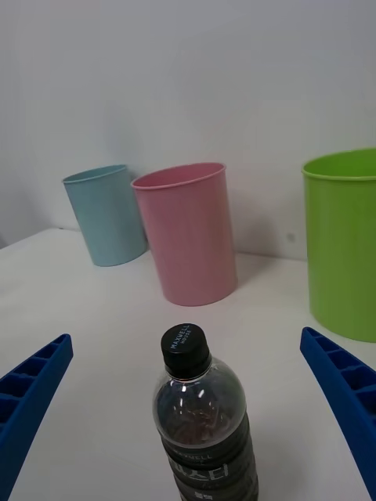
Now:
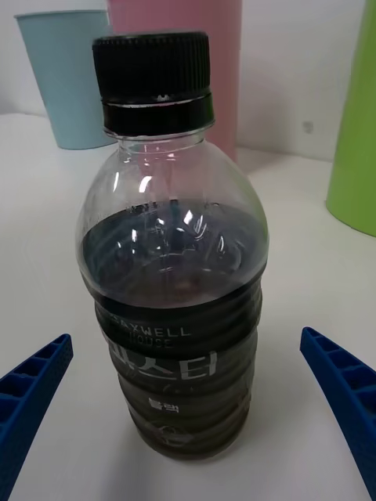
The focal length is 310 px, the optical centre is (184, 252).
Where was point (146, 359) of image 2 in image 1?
[192, 471]
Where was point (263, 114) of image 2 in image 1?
[254, 229]
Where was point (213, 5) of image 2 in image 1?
[205, 187]
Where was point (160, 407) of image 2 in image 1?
[201, 497]
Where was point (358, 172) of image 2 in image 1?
[324, 292]
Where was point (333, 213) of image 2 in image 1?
[315, 317]
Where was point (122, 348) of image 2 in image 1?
[179, 465]
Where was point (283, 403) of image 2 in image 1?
[282, 487]
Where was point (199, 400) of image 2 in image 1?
[222, 491]
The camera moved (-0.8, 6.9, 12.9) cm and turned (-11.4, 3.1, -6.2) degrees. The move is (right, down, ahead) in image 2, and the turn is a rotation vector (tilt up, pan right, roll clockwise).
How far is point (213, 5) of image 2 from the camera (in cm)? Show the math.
Same point in image 1: (205, 187)
Lens distortion: too large to triangulate
Depth by eye ~ 31.5 cm
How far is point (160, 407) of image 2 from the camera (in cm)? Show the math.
Same point in image 1: (201, 497)
Lens distortion: too large to triangulate
Depth by eye ~ 12.6 cm
